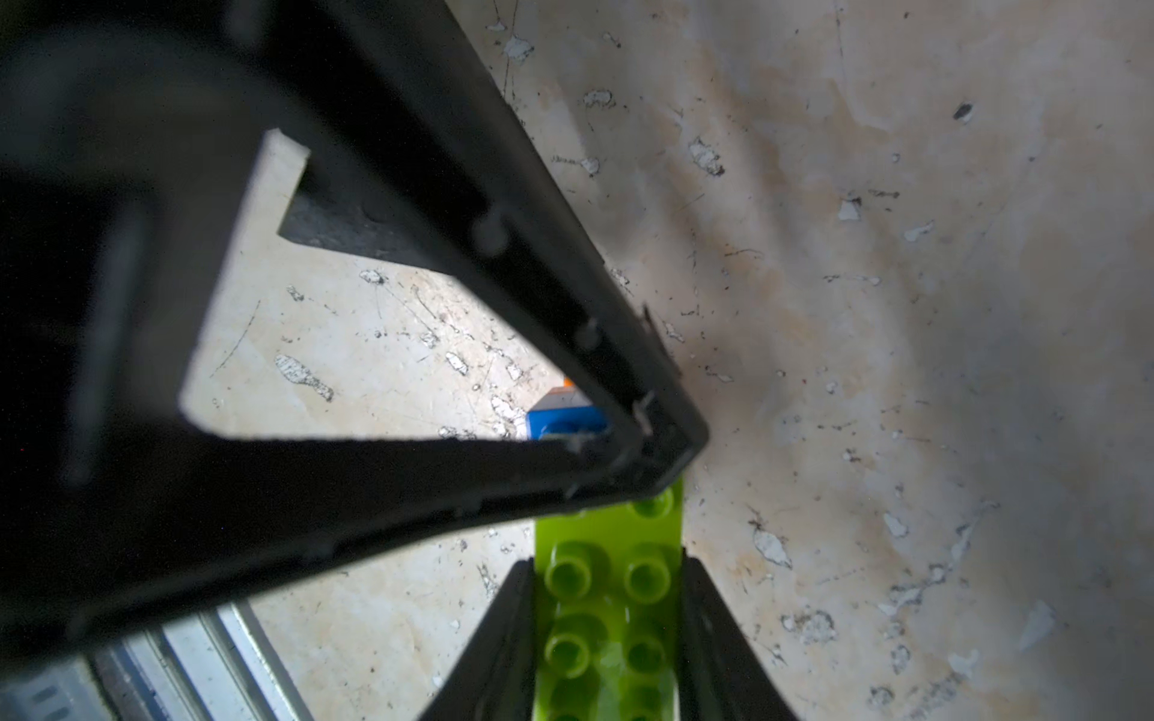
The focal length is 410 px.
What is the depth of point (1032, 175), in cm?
13.4
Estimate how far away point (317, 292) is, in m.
0.16
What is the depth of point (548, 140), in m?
0.15
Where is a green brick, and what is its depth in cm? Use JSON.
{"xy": [606, 562], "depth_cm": 8.1}
